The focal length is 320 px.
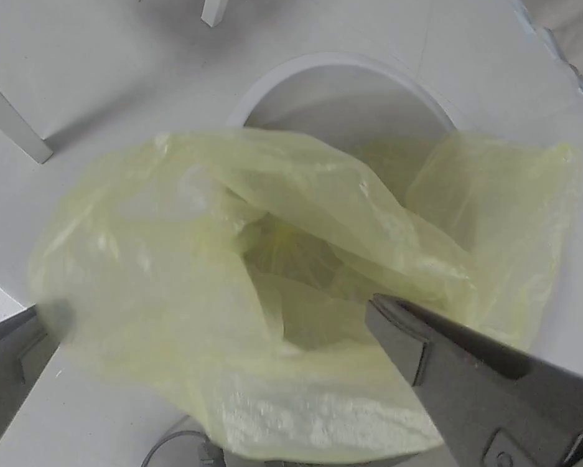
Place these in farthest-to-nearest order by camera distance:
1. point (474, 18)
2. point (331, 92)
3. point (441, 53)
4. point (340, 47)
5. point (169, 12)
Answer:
point (474, 18), point (441, 53), point (340, 47), point (169, 12), point (331, 92)

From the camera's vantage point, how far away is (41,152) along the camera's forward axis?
299 mm

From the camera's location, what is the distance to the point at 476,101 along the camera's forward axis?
68.0 centimetres

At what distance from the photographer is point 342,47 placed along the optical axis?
0.533 metres

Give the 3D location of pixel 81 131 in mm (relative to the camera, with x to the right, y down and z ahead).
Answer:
(-269, -122, 343)

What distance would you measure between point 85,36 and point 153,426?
0.547 metres

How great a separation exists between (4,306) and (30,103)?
27.0cm

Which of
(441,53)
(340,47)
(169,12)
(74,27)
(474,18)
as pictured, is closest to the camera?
(74,27)

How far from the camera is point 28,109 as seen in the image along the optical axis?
311mm

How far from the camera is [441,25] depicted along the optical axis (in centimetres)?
67.2

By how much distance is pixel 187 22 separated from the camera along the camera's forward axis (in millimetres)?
410

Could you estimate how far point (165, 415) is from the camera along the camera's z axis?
0.376 m

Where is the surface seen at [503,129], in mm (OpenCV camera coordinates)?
(526, -215, 715)

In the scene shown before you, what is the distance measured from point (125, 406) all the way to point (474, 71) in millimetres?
940

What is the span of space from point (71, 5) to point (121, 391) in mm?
559

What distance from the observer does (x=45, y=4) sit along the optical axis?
0.311m

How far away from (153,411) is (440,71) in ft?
2.613

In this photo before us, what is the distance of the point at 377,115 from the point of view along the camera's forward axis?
0.930ft

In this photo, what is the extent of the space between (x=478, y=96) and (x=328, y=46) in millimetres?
411

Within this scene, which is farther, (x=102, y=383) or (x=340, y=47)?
(x=340, y=47)

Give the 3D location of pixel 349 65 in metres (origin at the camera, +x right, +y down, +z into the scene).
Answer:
(0.049, -0.122, 0.225)

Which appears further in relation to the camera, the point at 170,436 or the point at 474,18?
the point at 474,18
